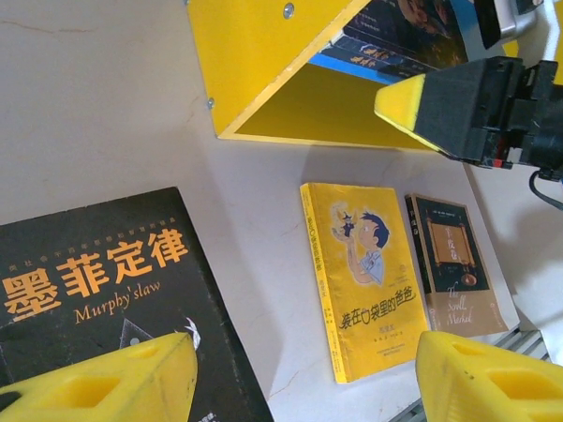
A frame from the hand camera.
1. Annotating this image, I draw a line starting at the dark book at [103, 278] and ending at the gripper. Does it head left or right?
right
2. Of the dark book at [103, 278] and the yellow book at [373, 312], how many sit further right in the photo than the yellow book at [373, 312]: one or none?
none
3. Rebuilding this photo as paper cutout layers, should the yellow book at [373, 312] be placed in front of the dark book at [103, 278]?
no
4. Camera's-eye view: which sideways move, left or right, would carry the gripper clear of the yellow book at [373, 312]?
left
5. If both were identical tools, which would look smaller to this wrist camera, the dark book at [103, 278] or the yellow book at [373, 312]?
the yellow book
